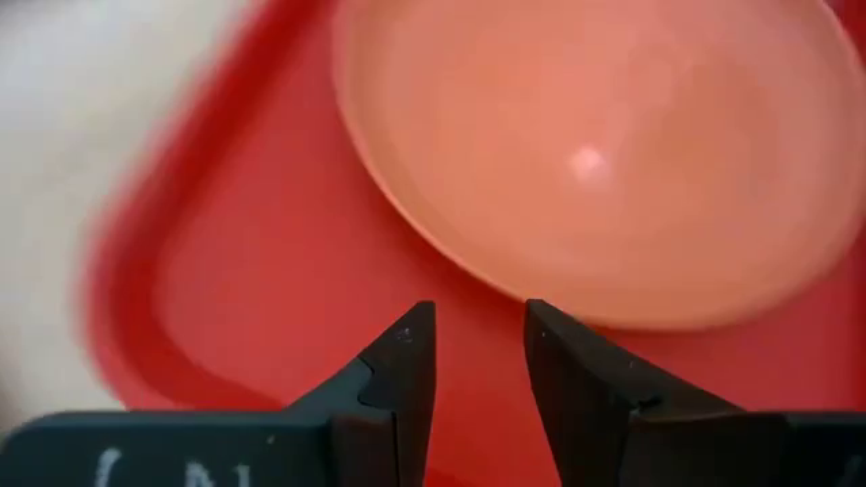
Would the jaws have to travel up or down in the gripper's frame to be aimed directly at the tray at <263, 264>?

down

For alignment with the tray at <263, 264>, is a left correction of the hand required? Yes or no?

yes

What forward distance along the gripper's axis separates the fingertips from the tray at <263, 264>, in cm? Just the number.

9.2

